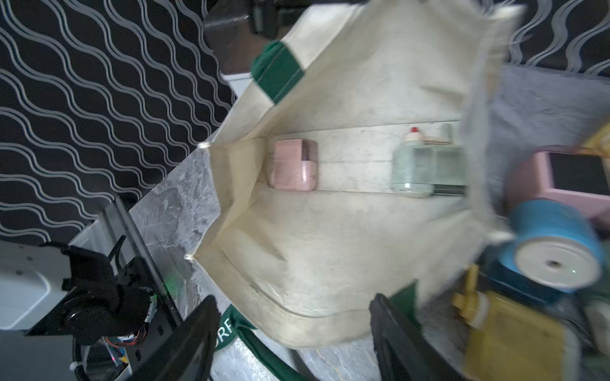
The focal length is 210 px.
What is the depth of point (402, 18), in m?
0.200
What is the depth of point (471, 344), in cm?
22.7
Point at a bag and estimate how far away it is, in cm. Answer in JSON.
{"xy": [380, 66], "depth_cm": 26.2}
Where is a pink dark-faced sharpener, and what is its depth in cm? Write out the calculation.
Pixel: (295, 157)
Endpoints: (293, 190), (296, 139)
Size in pixels = sqrt((296 - 293)^2 + (190 - 139)^2) = 51 px
True size ≈ 7.9 cm
Depth = focal length * true size / size in pixels = 210 * 7.9 / 51 = 32.5 cm
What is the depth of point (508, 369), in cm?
19.0
